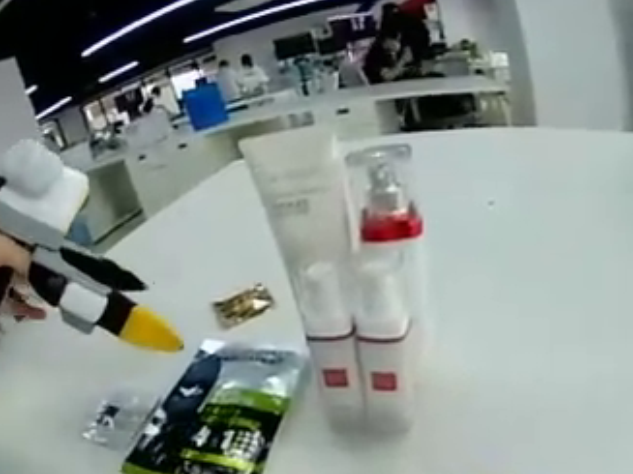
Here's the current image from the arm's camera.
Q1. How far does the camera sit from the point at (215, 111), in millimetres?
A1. about 2950 millimetres

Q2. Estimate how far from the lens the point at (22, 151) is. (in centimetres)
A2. about 23.7 centimetres

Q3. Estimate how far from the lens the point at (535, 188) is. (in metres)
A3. about 0.587 metres

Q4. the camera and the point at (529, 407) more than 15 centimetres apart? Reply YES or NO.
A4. YES

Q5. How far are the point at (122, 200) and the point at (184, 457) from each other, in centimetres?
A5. about 395.1 centimetres

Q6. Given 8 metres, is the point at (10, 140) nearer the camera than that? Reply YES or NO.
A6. YES

